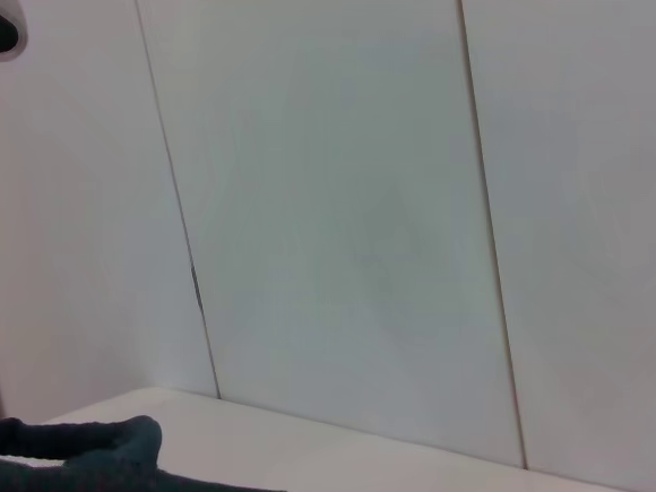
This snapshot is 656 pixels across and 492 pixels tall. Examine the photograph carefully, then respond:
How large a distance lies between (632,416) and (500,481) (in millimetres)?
105

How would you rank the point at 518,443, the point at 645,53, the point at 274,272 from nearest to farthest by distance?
the point at 645,53 < the point at 518,443 < the point at 274,272

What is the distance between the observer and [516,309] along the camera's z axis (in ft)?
1.448

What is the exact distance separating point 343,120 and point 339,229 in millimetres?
88

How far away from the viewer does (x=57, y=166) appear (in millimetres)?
888

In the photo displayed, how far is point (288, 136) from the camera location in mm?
562

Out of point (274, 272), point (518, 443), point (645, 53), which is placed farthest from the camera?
point (274, 272)

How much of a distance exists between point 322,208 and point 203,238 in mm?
191

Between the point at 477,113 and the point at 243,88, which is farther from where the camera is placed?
the point at 243,88

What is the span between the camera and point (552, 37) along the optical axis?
15.05 inches

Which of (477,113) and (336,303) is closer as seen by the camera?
(477,113)

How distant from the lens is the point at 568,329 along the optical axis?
42.0cm

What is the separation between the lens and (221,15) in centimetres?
58.2

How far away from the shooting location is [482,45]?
41.3 centimetres

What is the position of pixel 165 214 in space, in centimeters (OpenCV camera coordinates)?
(-17.4, -3.4, 74.0)

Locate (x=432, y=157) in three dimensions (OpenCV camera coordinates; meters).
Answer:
(0.071, -0.060, 0.460)

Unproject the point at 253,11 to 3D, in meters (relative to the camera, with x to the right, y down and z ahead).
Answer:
(-0.059, -0.188, 0.552)

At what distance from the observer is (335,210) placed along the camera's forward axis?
545 mm

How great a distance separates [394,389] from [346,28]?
0.279m

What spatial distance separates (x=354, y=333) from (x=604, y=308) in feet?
0.718

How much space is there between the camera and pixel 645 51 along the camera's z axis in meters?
0.351

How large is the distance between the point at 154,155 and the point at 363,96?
31.0 cm

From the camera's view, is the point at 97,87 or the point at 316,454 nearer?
the point at 316,454
